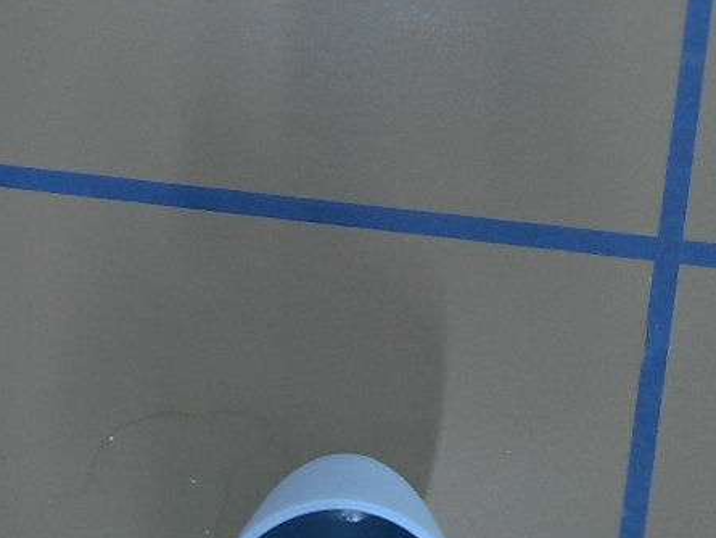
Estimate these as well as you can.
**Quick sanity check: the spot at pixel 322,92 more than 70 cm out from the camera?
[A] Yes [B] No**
B

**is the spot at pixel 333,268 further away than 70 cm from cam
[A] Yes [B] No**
B

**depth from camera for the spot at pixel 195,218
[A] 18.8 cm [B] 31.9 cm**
B

